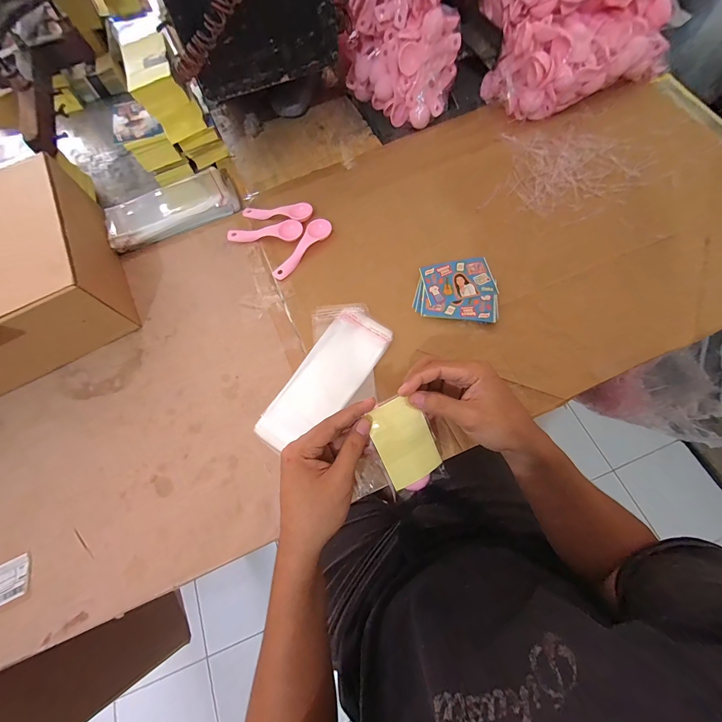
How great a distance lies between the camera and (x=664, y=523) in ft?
4.24

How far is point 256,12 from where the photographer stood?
39.5 centimetres

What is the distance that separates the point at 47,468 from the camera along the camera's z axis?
0.38m

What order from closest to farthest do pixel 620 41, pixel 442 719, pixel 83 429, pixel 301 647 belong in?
pixel 442 719 → pixel 301 647 → pixel 83 429 → pixel 620 41

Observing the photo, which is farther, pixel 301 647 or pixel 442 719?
pixel 301 647

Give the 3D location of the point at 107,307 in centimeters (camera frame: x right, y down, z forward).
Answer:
(-30.8, -6.5, 39.0)

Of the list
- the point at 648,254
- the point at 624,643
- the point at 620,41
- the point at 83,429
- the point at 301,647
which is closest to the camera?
the point at 301,647

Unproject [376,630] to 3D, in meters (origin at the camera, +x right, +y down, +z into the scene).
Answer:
(0.019, 0.323, 0.385)

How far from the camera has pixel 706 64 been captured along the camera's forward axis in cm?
77.8

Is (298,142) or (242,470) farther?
(298,142)

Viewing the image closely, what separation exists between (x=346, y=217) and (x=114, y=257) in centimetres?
35.0

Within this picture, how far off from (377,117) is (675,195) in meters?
0.49

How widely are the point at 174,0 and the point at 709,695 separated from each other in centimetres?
86.1

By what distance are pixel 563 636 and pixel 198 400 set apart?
0.49m

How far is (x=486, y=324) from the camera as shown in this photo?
1.336 feet

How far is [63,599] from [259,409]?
0.27 meters

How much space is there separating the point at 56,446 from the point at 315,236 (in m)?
0.42

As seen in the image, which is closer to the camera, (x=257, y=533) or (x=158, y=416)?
(x=257, y=533)

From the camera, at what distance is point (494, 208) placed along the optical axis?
46.8 centimetres

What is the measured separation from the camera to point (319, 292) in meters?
0.45

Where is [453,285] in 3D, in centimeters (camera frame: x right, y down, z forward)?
(12.2, -10.0, 42.4)

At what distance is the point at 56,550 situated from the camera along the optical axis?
13.58 inches

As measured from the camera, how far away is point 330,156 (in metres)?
0.55
